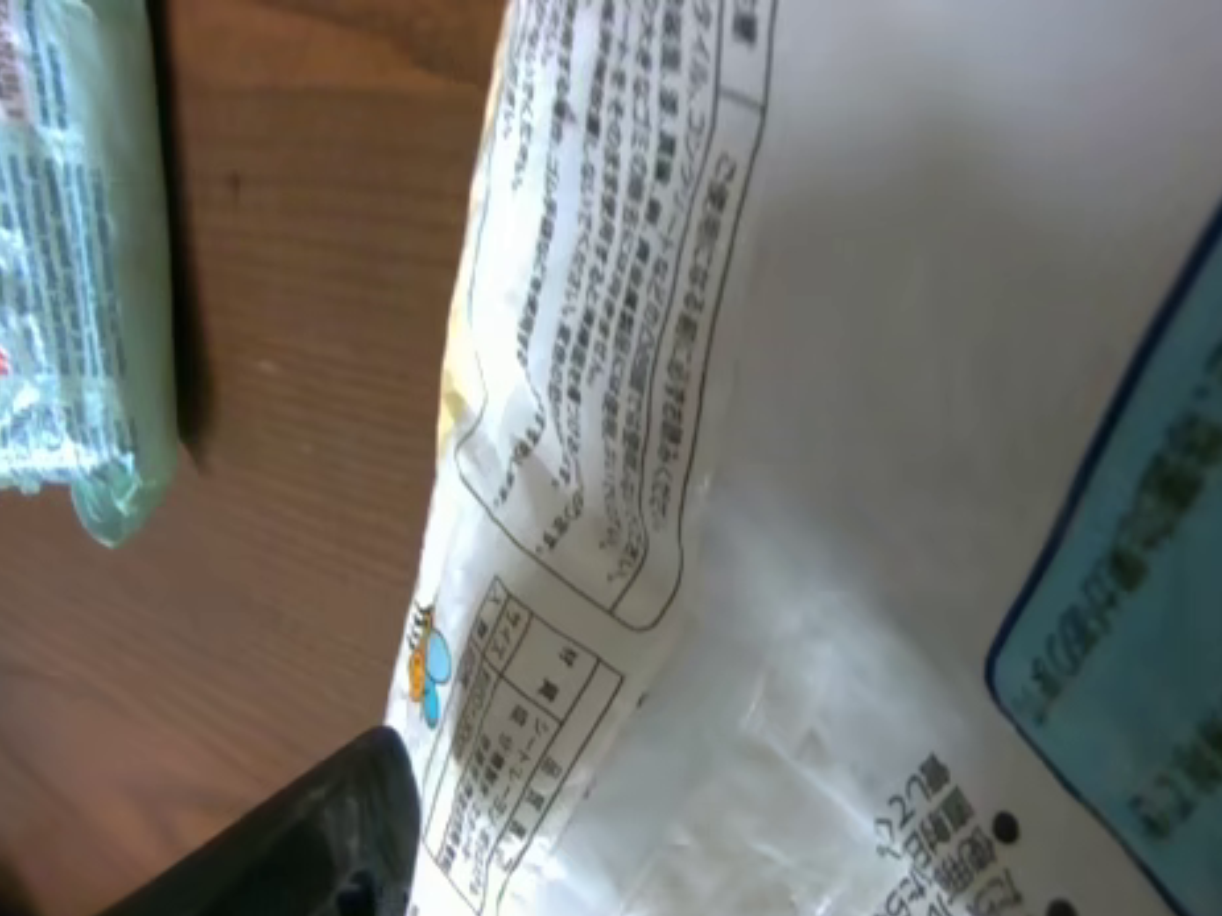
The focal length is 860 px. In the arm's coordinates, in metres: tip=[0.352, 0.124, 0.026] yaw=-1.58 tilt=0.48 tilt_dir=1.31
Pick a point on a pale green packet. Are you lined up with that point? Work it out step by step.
Pale green packet: at (35, 183)
Going straight down, the gripper lands at: (858, 633)
Gap right in the picture ≈ -0.146 m
Gap up in the picture ≈ 0.064 m
Picture right, in the arm's axes = (cos(yaw), sin(yaw)) = (cos(-1.58), sin(-1.58)) = (-0.009, -1.000)
Picture up, in the arm's axes = (-sin(yaw), cos(yaw)) = (1.000, -0.009)
Move = gap right × picture right + gap up × picture up = -0.146 × (-0.009, -1.000) + 0.064 × (1.000, -0.009) = (0.065, 0.145) m
Target = tip + move = (0.352, 0.124) + (0.065, 0.145) = (0.417, 0.269) m
Length of the move = √(0.065² + 0.145²) = 0.159 m
Lined up (within 0.02 m)? 0.159 ≥ 0.02, so no
